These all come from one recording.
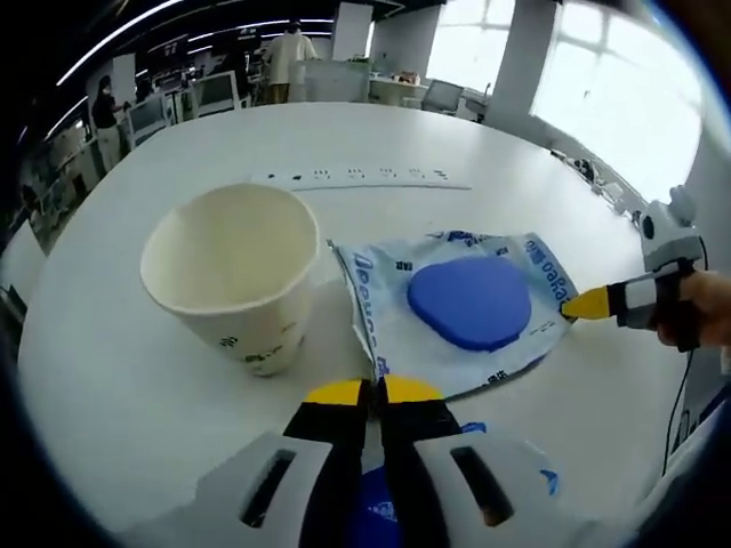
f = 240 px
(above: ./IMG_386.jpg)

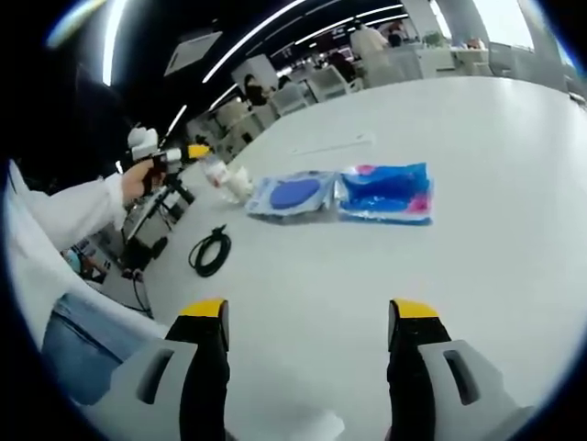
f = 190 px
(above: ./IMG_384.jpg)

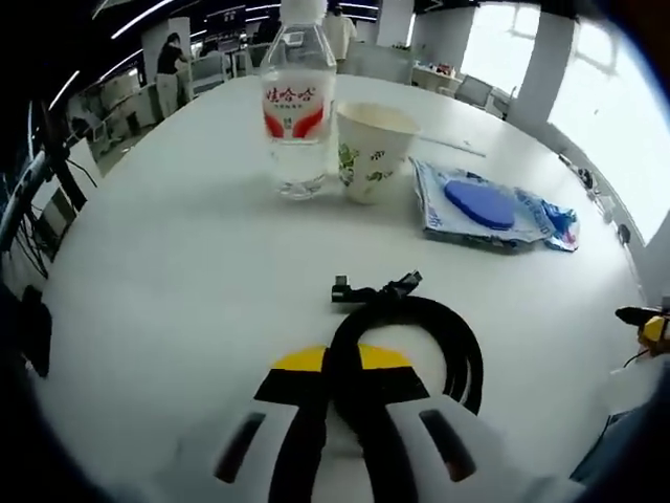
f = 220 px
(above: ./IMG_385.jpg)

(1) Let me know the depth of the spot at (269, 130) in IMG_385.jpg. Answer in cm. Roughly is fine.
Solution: Estimated at 14 centimeters.
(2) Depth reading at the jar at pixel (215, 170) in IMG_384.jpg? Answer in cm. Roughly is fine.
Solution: Around 43 centimeters.
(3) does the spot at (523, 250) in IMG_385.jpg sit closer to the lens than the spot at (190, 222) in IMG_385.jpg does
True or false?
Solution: False.
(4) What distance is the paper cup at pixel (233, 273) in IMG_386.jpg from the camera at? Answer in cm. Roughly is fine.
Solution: The paper cup at pixel (233, 273) in IMG_386.jpg sits about 11 centimeters away.
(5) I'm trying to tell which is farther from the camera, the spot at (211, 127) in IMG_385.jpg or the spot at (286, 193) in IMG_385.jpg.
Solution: The spot at (211, 127) in IMG_385.jpg, by depth.
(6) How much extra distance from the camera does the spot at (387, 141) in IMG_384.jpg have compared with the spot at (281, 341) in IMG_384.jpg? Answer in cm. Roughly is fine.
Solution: It's 17 centimeters farther away.
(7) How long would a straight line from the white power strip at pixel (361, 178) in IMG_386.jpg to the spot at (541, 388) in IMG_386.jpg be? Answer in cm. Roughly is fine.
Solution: approx 28 centimeters
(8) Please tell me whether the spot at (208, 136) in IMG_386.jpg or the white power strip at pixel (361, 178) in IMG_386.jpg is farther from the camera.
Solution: It would be the spot at (208, 136) in IMG_386.jpg.
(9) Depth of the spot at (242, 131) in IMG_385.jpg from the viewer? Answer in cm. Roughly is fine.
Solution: The spot at (242, 131) in IMG_385.jpg sits about 29 centimeters away.
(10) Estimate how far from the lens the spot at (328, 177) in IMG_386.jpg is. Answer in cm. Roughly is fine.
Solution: Around 26 centimeters.
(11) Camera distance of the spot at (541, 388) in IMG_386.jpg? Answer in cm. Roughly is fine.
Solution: 13 centimeters.
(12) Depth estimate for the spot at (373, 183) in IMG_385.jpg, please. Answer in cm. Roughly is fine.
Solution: Around 18 centimeters.
